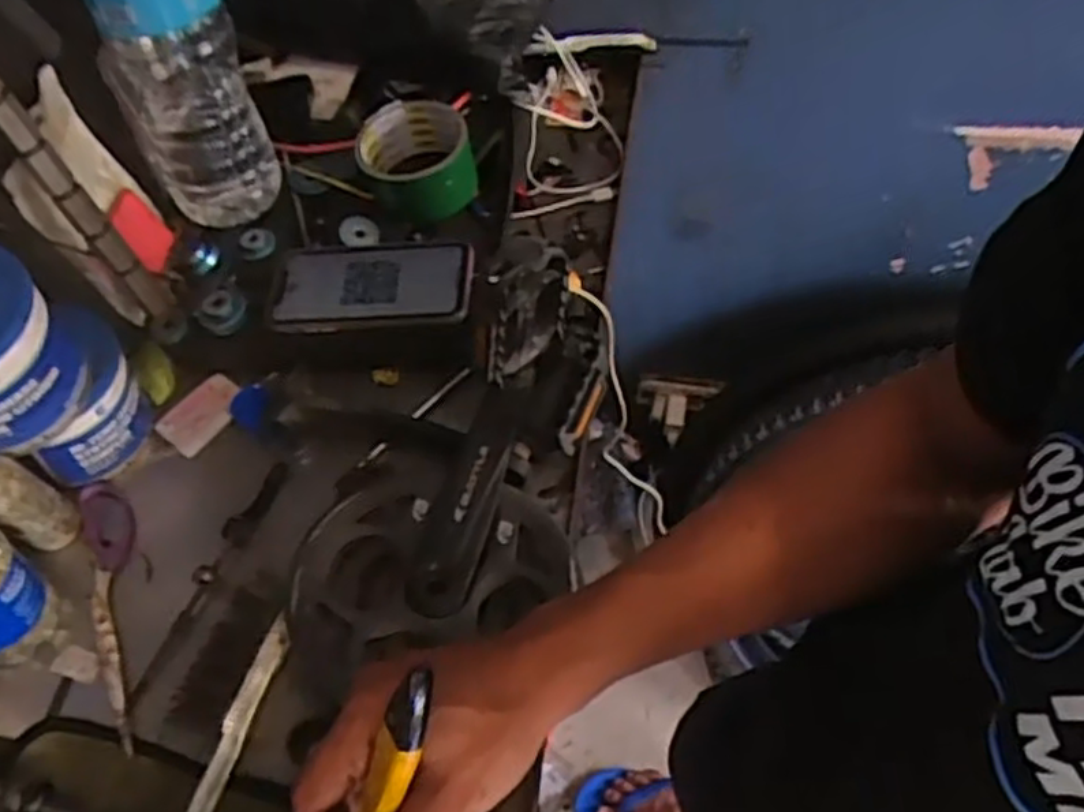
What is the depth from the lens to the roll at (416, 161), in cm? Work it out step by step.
Opposite edges: (419, 99), (419, 224)
Actual span across the view: about 9.7 cm
Apparent span = 224 - 99 = 125 px
Focal length: about 920 px
Distance = focal length * actual span / apparent span = 920 * 9.7 / 125 = 71.4 cm
